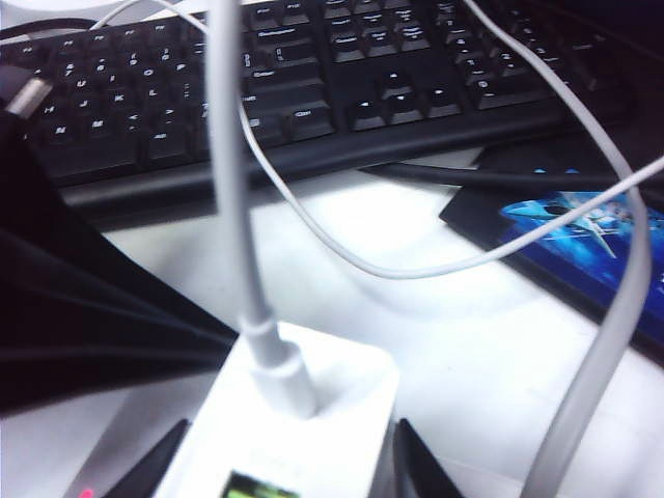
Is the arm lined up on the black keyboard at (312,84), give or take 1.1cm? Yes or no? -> no
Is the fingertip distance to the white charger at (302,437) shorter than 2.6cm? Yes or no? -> yes
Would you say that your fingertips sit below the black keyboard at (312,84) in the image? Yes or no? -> yes
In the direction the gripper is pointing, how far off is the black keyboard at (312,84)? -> approximately 8in
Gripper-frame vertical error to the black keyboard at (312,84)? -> 1in up
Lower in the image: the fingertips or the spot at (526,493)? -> the spot at (526,493)
